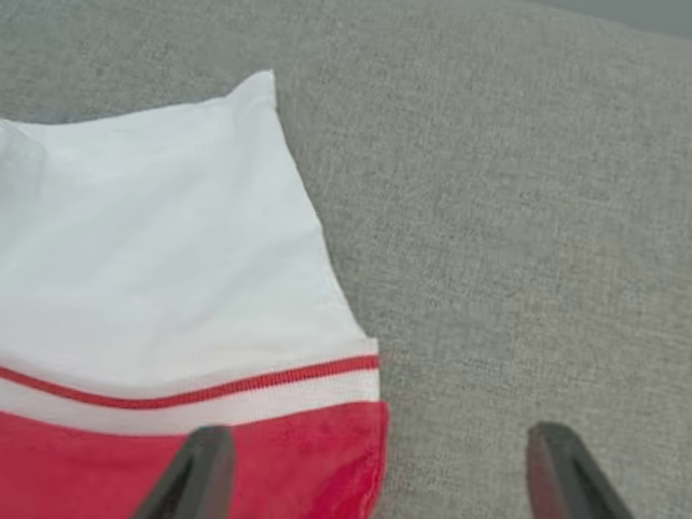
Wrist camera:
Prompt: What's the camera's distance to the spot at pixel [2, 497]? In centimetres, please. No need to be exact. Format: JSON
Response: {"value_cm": 19}

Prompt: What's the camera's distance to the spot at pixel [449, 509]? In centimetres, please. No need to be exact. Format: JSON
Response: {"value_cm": 19}

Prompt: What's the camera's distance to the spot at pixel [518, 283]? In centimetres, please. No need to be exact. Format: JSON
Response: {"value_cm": 23}

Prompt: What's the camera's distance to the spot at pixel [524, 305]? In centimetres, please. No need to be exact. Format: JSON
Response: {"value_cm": 23}

